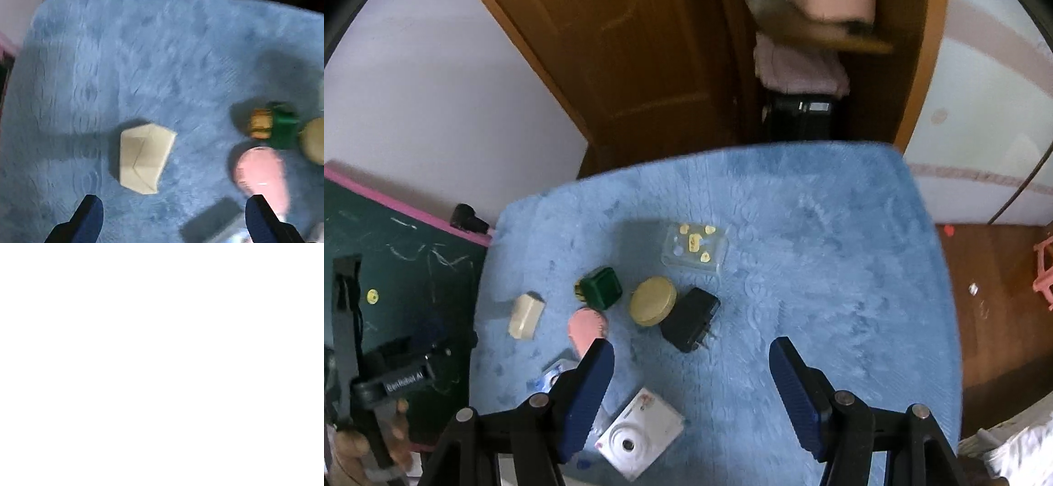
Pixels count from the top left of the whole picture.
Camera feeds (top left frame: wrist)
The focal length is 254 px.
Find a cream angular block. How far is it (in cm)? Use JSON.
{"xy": [144, 157], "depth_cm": 20.8}
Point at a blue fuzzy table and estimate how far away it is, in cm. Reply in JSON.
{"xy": [179, 64], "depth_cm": 25.6}
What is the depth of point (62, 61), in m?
0.248
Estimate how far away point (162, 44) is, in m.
0.261
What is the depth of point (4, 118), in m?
0.228
